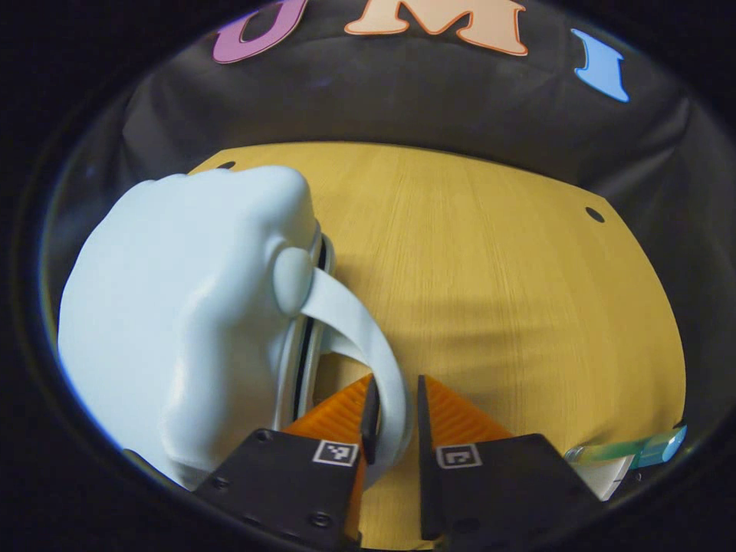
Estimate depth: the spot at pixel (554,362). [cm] 17.7 cm
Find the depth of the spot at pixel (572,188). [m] 0.394 m
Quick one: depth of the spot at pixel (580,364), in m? 0.169 m
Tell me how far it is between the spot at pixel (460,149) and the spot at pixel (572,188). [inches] 11.6 in
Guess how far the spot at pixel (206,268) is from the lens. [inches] 3.5 in
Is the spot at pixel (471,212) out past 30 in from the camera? nope
